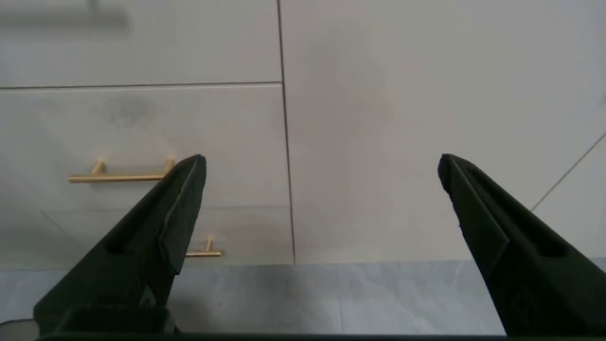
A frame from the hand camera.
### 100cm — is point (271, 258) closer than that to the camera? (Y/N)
Y.

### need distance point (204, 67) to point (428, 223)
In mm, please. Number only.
478

